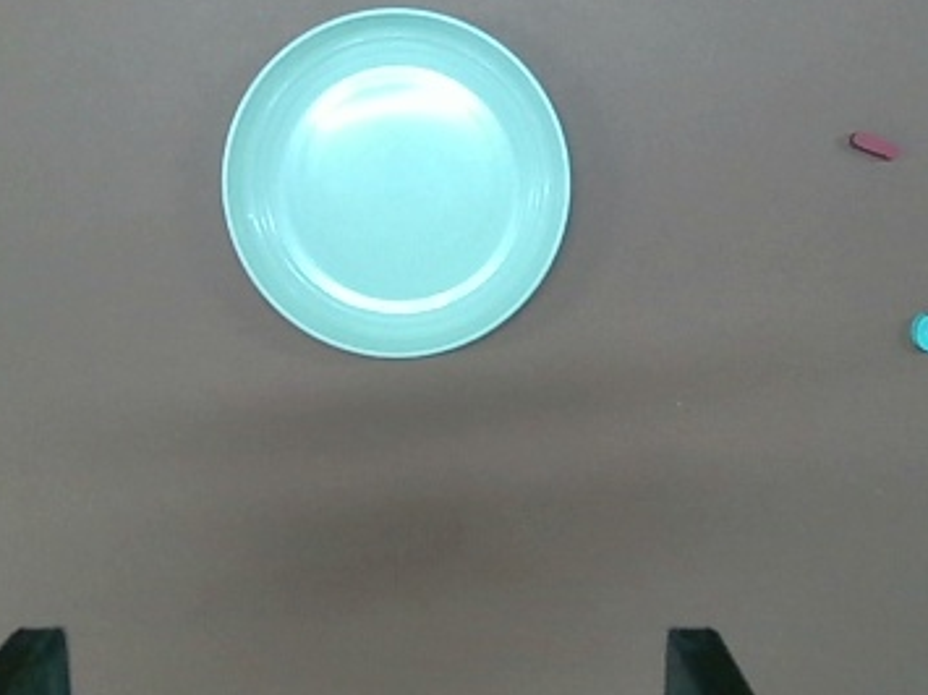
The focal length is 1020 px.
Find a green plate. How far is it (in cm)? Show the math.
Pixel: (393, 158)
Edge pixels: (396, 9), (396, 356)
Apparent size = 356 - 9 = 347 px
Physical size ≈ 19.8 cm
Depth = focal length × physical size / apparent size = 1020 × 19.8 / 347 = 58.2 cm
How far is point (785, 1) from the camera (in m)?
0.585
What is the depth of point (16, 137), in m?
0.597
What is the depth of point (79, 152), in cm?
59.8
